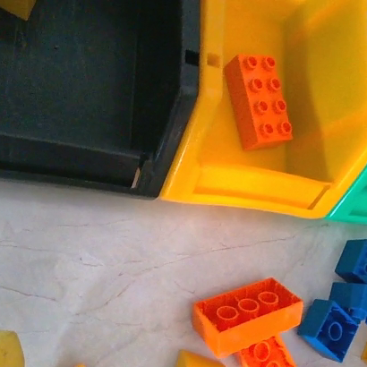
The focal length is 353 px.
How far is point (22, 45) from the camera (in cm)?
20.0
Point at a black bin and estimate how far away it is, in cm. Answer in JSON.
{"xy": [48, 161], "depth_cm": 16.8}
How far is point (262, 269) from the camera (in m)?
0.255
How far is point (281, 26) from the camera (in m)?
0.285
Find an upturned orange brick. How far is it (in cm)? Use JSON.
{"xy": [249, 315], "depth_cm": 21.6}
